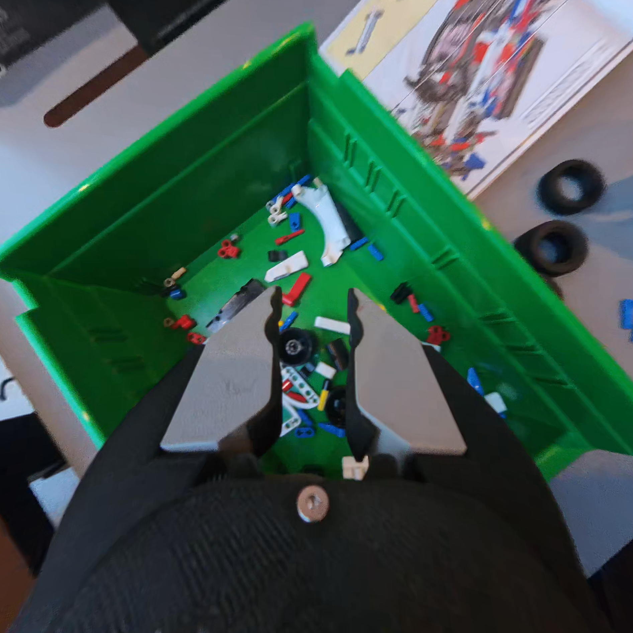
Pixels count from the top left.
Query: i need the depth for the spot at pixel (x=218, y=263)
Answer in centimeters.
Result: 23.6 centimeters
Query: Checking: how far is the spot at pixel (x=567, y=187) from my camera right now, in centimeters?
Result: 23.3 centimeters
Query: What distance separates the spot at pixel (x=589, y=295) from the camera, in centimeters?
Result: 22.5 centimeters
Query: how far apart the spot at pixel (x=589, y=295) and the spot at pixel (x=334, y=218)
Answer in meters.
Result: 0.222 meters
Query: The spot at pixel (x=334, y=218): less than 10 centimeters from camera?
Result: No
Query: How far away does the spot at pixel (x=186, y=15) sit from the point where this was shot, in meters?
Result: 0.260 meters
